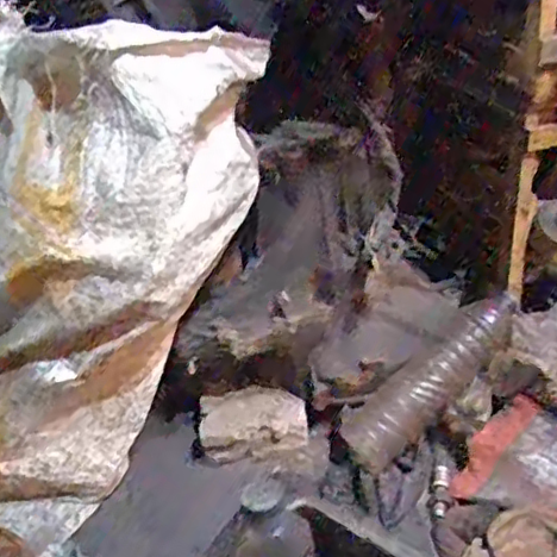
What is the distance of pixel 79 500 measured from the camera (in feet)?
3.290

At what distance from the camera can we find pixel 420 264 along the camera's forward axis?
3.762ft

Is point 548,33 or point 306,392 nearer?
point 548,33

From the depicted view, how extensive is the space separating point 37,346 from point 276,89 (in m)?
0.431

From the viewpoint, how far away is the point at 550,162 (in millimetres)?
1045

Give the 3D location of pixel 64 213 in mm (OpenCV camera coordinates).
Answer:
(-217, -65, 736)

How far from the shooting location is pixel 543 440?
946 millimetres

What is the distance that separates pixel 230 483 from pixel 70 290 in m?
0.443

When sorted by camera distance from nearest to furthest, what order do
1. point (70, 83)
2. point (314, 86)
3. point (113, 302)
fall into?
point (70, 83)
point (113, 302)
point (314, 86)

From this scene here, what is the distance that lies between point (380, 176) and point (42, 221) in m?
0.460

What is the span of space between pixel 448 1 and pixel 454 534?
656 mm

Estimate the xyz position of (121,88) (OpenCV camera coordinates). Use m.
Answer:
(-0.149, -0.180, 0.697)

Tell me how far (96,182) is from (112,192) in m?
0.017

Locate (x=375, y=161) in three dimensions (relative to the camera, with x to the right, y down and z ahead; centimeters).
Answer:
(13.0, -15.6, 97.2)

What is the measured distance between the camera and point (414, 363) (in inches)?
40.11

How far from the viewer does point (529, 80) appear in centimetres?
97.0

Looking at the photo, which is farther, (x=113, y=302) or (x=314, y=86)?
(x=314, y=86)

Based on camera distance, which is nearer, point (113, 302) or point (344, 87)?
point (113, 302)

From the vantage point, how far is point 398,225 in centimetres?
111.6

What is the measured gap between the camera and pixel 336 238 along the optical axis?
3.298 feet

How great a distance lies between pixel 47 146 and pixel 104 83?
0.091 m

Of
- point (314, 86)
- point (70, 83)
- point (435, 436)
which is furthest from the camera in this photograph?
point (435, 436)

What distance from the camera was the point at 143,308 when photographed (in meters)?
0.800
